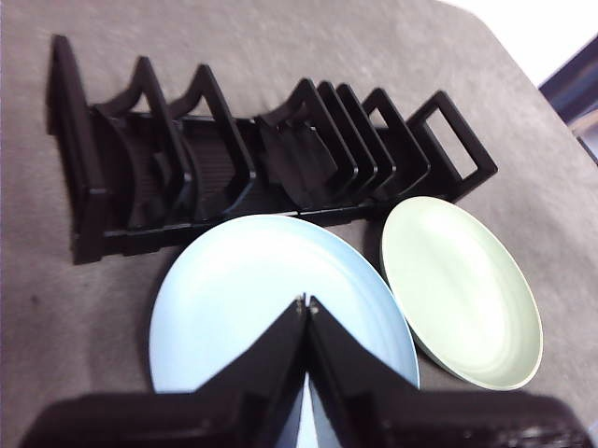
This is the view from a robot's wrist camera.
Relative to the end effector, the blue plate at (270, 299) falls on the left.
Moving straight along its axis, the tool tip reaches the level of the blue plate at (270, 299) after 17.1cm.
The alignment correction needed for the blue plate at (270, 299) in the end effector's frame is 2.8cm to the left and 9.7cm down.
